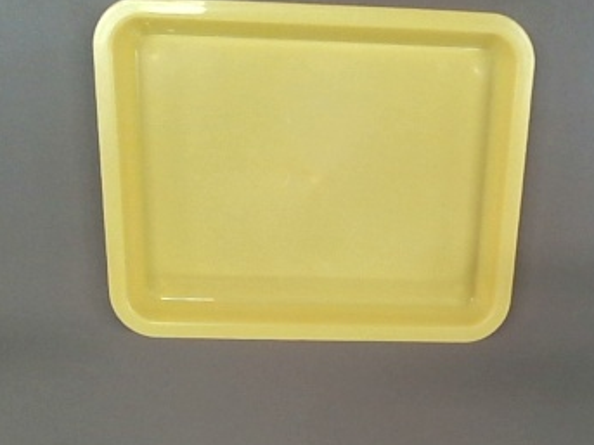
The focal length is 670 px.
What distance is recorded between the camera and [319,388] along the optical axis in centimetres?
59.7

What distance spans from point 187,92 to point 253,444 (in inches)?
12.43

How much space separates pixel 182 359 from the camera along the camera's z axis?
59.8 centimetres

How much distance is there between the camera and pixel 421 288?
0.58 metres

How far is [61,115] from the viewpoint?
22.23 inches

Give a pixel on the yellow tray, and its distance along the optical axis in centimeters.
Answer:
(316,174), 56.2 centimeters

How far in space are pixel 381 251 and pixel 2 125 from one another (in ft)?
1.06

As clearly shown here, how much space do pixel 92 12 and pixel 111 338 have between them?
0.877ft

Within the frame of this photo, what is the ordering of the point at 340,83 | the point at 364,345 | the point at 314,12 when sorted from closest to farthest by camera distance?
the point at 314,12 < the point at 340,83 < the point at 364,345

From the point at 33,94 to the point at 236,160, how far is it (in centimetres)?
16.6

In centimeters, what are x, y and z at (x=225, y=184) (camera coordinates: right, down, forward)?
(-5.7, -3.0, 56.7)

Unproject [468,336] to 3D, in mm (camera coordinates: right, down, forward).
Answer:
(146, 97, 554)

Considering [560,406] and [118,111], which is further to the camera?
[560,406]

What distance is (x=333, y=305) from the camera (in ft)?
1.90

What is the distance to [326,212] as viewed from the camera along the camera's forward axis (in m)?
0.57

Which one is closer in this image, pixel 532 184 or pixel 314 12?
pixel 314 12

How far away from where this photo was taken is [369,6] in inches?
21.10

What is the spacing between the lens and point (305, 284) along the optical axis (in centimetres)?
58.0
